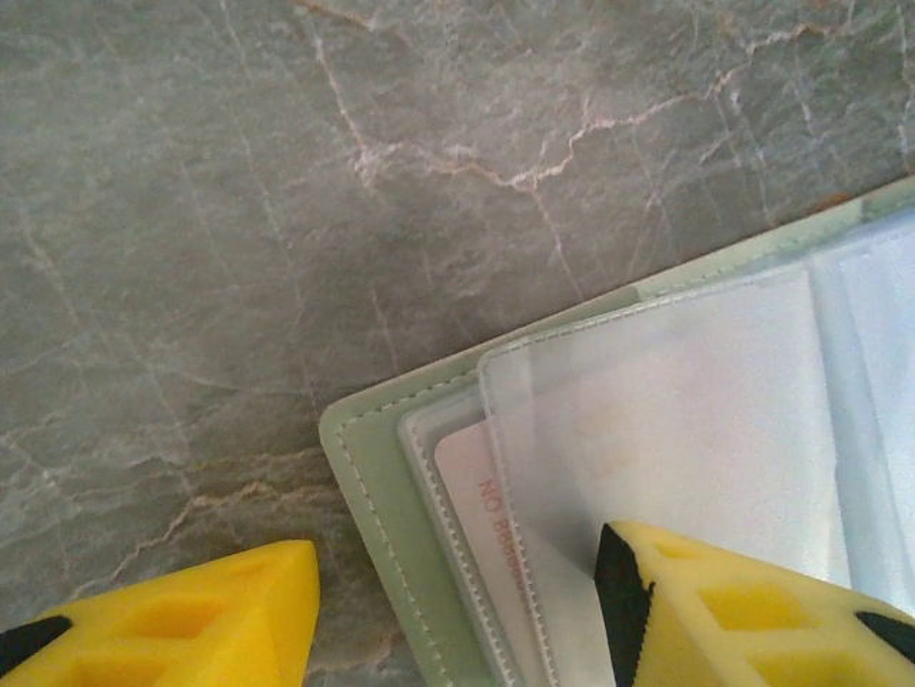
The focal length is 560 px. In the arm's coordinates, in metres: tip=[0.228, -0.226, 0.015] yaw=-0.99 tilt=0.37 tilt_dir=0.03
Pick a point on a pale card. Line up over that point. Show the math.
Pale card: pixel (479, 521)
Where the gripper would land: (452, 539)
Offset right in the image ≈ 0.004 m
Offset up in the image ≈ 0.003 m
Image right, in the arm's axes = (cos(yaw), sin(yaw)) = (cos(-0.99), sin(-0.99)) = (0.549, -0.836)
Image up, in the arm's axes = (-sin(yaw), cos(yaw)) = (0.836, 0.549)
Move = offset right × image right + offset up × image up = 0.004 × (0.549, -0.836) + 0.003 × (0.836, 0.549) = (0.005, -0.002) m
Target = tip + move = (0.228, -0.226) + (0.005, -0.002) = (0.233, -0.228) m
Distance to move = √(0.005² + (-0.002)²) = 0.005 m
Lined up before moving (within 0.02 m)? 0.005 < 0.02, so yes
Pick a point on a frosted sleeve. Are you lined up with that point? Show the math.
Frosted sleeve: pixel (686, 417)
Where the gripper would land: (452, 539)
Offset right in the image ≈ 0.042 m
Offset up in the image ≈ 0.020 m
Image right, in the arm's axes = (cos(yaw), sin(yaw)) = (cos(-0.99), sin(-0.99)) = (0.549, -0.836)
Image up, in the arm's axes = (-sin(yaw), cos(yaw)) = (0.836, 0.549)
Move = offset right × image right + offset up × image up = 0.042 × (0.549, -0.836) + 0.020 × (0.836, 0.549) = (0.040, -0.024) m
Target = tip + move = (0.228, -0.226) + (0.040, -0.024) = (0.268, -0.250) m
Distance to move = √(0.040² + (-0.024)²) = 0.047 m
Lined up (within 0.02 m)? 0.047 ≥ 0.02, so no
